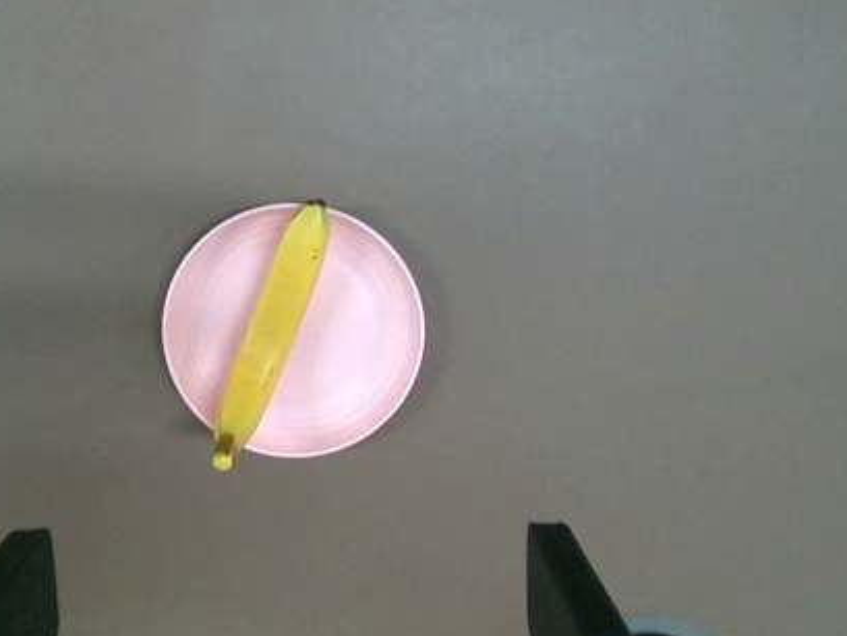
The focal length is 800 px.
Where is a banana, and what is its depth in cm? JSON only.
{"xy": [270, 336], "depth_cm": 58.9}
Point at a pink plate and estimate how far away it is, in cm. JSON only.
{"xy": [369, 305], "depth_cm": 61.3}
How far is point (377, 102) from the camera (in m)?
0.594
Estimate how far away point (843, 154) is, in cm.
59.9
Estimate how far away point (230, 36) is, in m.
0.586
